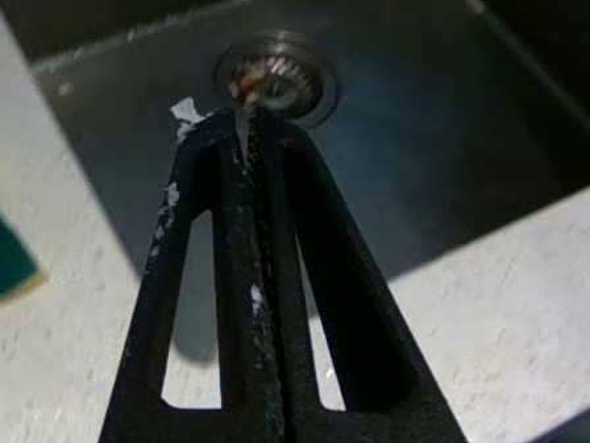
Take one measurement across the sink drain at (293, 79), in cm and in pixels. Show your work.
Actual size ≈ 11.6 cm
Edge pixels: (221, 57), (338, 93)
Size in the image = √((338 − 221)² + (93 − 57)²) = 122 px
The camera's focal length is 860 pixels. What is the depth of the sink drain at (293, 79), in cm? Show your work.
Distance from the camera = focal length × actual size ÷ size in the image = 860 × 11.6 ÷ 122 = 81.8 cm
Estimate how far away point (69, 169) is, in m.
0.489
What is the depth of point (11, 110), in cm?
50.8
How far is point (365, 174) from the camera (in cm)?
75.6
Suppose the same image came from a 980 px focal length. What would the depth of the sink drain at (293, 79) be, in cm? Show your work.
Distance from the camera = focal length × actual size ÷ size in the image = 980 × 11.6 ÷ 122 = 93.2 cm
